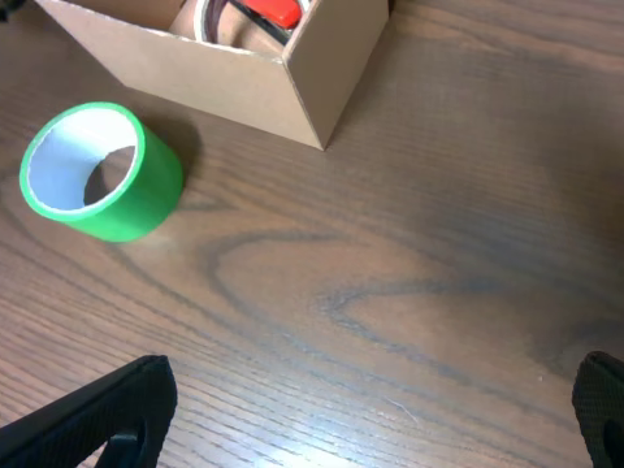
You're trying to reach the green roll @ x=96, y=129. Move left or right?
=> left
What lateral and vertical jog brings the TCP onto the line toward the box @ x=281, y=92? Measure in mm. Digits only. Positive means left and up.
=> +56, +42
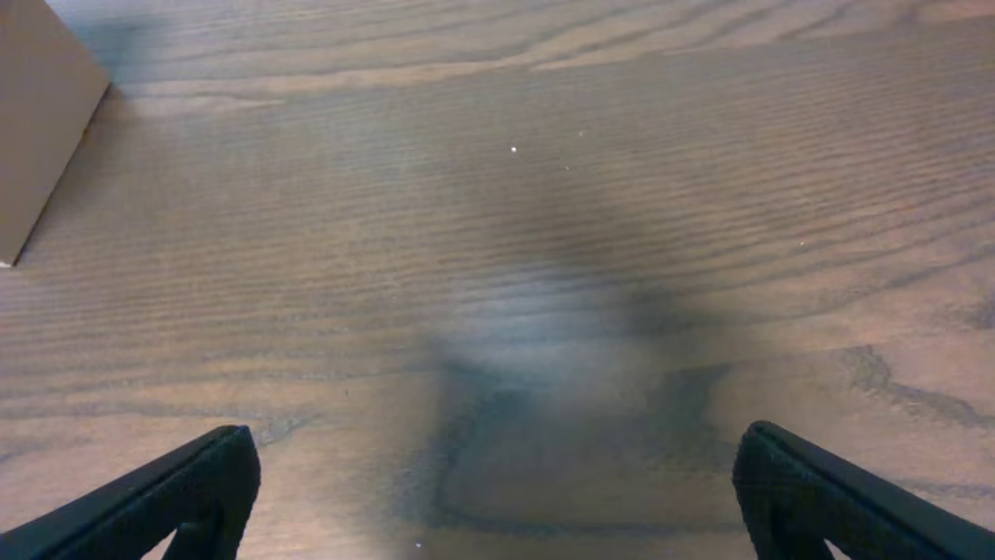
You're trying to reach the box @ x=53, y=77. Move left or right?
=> left
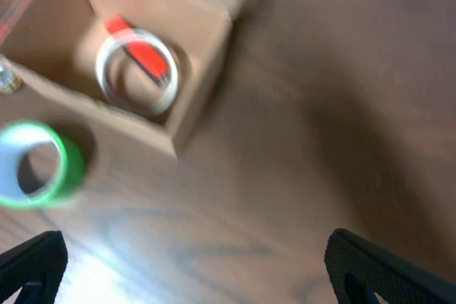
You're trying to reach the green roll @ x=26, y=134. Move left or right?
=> left
